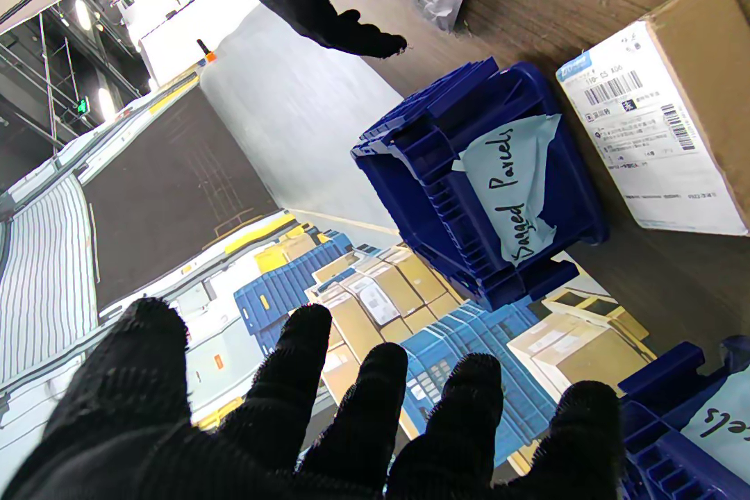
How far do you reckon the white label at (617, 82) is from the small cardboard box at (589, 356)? 15.6 in or so.
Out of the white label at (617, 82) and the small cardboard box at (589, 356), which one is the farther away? The small cardboard box.
